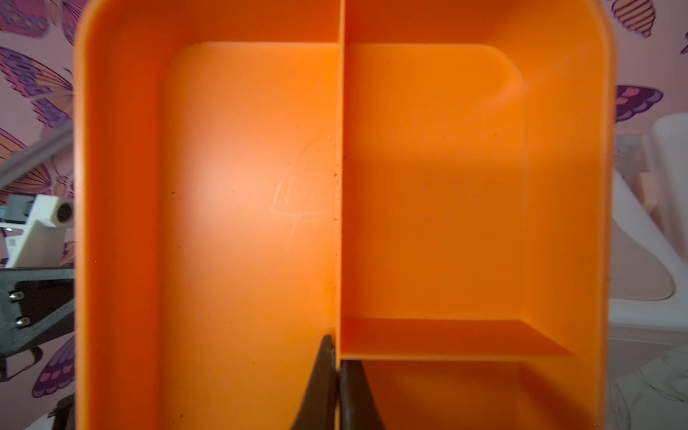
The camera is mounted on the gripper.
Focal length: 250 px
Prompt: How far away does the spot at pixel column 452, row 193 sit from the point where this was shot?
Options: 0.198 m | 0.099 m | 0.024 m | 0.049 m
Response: 0.099 m

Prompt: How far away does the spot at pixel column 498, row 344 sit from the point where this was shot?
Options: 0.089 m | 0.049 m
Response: 0.089 m

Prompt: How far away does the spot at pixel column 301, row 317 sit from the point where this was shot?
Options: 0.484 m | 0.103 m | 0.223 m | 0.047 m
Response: 0.103 m

